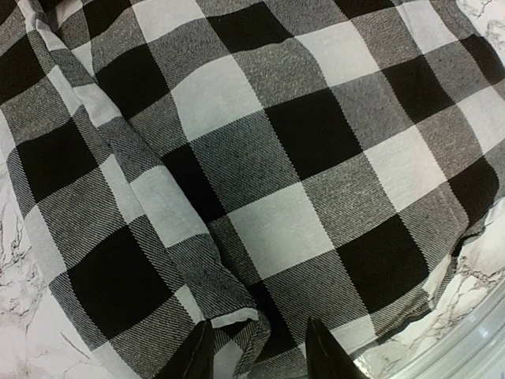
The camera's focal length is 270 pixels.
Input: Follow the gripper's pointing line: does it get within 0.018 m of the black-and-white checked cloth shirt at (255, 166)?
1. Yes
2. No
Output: 2
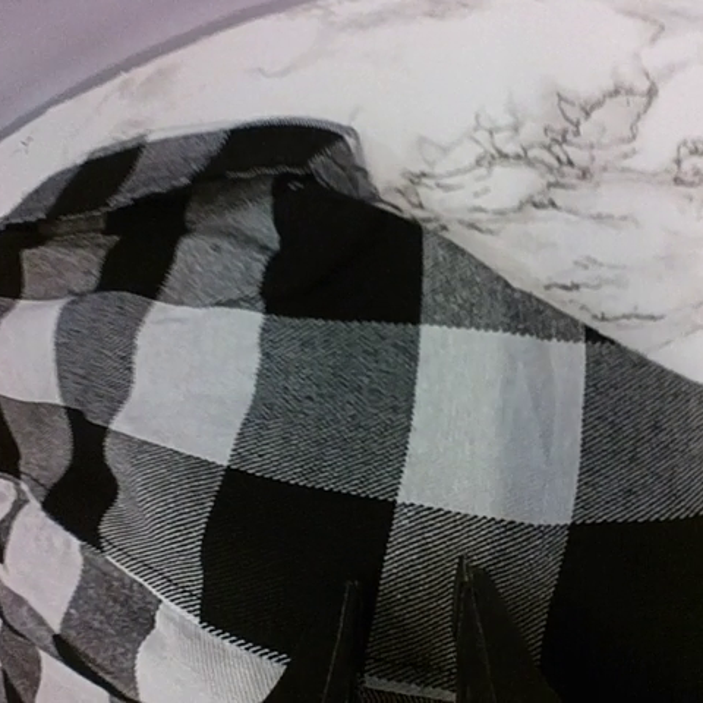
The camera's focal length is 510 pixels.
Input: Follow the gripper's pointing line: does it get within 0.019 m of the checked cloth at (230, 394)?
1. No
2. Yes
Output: 1
